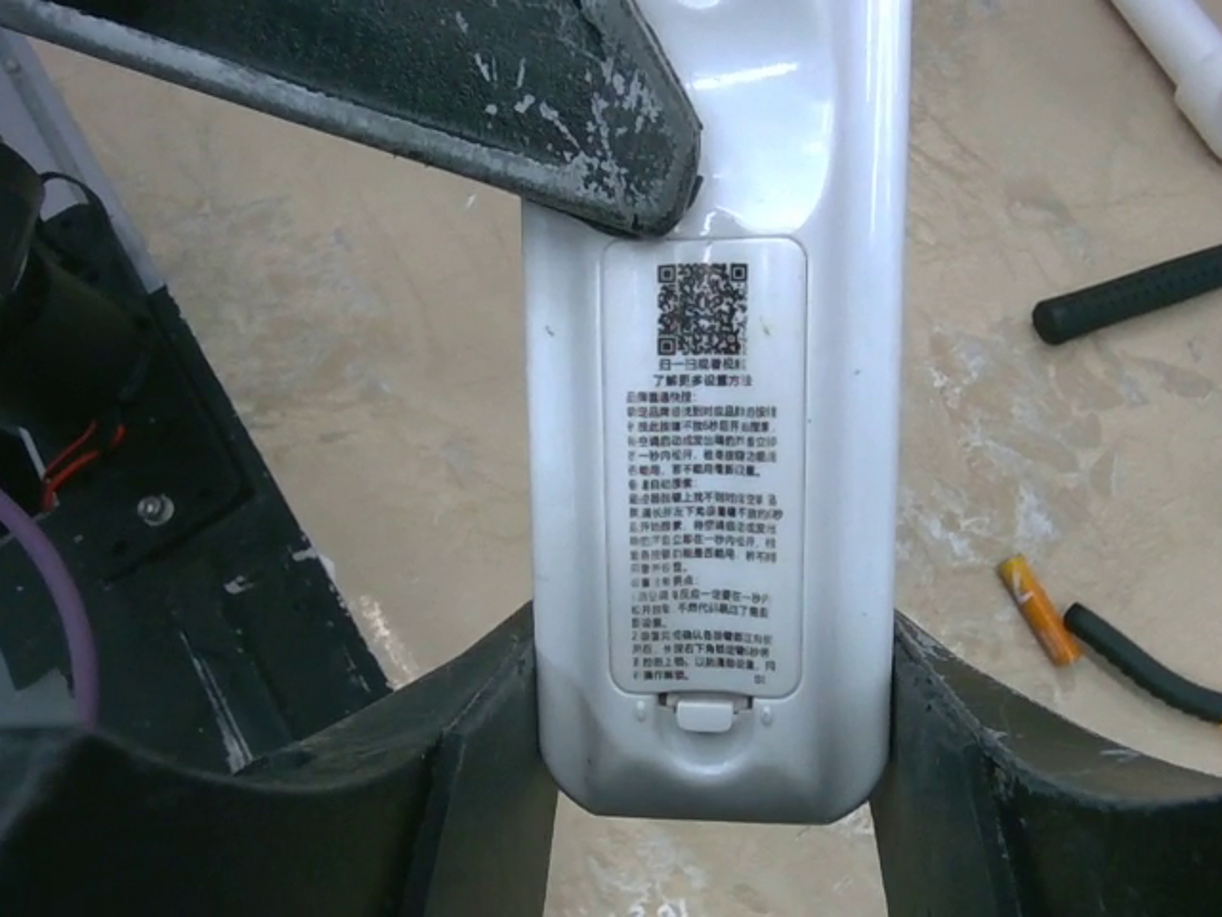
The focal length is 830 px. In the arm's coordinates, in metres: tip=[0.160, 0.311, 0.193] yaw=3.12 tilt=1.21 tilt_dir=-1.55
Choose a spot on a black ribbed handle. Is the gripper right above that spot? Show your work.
Black ribbed handle: pixel (1209, 268)
Where the gripper would land: (717, 616)
Error right in the picture ≈ 0.187 m
Error up in the picture ≈ 0.178 m
Picture right, in the arm's axes = (cos(yaw), sin(yaw)) = (cos(3.12), sin(3.12)) = (-1.000, 0.022)
Picture up, in the arm's axes = (-sin(yaw), cos(yaw)) = (-0.022, -1.000)
Move = error right · picture right + error up · picture up = 0.187 · (-1.000, 0.022) + 0.178 · (-0.022, -1.000) = (-0.191, -0.174) m
New position = tip + move = (0.160, 0.311) + (-0.191, -0.174) = (-0.031, 0.137) m
Length of the move = √((-0.191)² + (-0.174)²) = 0.258 m
Lined up (within 0.02 m)? 0.258 ≥ 0.02, so no
